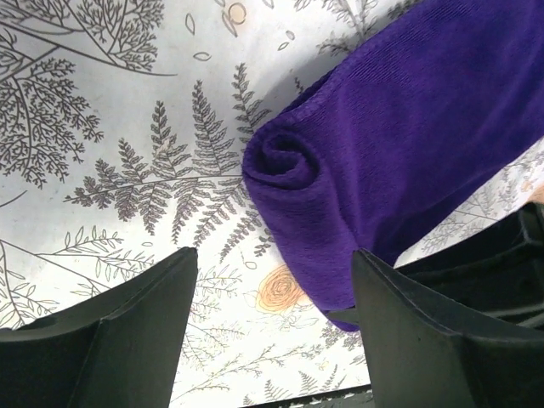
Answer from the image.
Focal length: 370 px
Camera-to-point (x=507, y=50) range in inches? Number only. 8.3
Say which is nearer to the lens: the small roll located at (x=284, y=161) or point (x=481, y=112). small roll located at (x=284, y=161)
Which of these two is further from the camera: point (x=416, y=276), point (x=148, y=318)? point (x=416, y=276)
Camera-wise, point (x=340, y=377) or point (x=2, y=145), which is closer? point (x=2, y=145)
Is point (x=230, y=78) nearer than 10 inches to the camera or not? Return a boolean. true
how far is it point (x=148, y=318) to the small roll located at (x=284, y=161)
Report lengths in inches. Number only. 3.8
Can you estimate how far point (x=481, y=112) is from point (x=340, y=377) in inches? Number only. 10.0
